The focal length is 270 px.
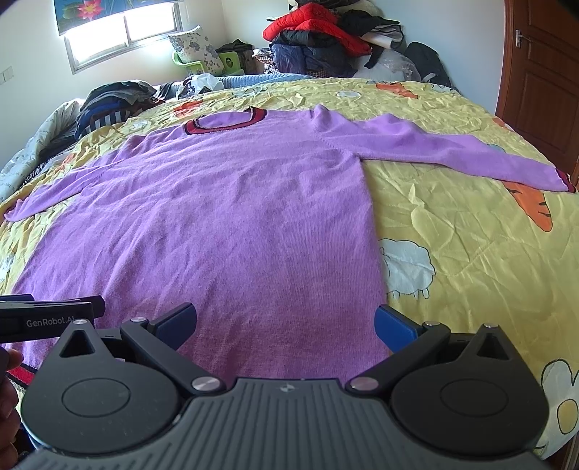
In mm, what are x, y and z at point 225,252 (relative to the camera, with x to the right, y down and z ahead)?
(-55, 10, 241)

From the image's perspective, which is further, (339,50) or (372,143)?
(339,50)

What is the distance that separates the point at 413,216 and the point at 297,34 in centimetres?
156.1

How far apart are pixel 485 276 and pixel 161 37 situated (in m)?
2.80

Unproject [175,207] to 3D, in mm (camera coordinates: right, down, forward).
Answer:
(-130, -40, 299)

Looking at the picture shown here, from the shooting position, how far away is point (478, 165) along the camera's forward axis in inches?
12.02

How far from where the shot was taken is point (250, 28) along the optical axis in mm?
2075

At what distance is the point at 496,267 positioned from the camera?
19.5 cm

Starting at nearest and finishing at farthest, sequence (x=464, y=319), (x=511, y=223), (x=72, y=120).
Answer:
(x=464, y=319)
(x=511, y=223)
(x=72, y=120)

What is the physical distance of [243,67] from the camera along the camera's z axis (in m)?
2.16

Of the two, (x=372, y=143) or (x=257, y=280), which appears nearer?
(x=257, y=280)

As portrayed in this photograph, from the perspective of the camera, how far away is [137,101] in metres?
0.74

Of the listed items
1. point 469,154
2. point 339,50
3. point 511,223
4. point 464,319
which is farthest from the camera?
point 339,50

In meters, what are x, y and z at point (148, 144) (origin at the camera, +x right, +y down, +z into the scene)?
(-0.283, -0.200, 0.478)

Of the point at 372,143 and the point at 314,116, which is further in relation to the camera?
the point at 314,116

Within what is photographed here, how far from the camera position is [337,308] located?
0.19 meters

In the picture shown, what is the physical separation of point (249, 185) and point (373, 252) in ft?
0.55

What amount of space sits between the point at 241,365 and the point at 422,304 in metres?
0.14

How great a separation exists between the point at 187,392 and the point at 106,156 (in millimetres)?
608

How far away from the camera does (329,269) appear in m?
0.22

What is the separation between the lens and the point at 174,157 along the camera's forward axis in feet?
1.33

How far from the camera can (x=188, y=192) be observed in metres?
0.32

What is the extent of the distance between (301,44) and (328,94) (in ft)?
3.47
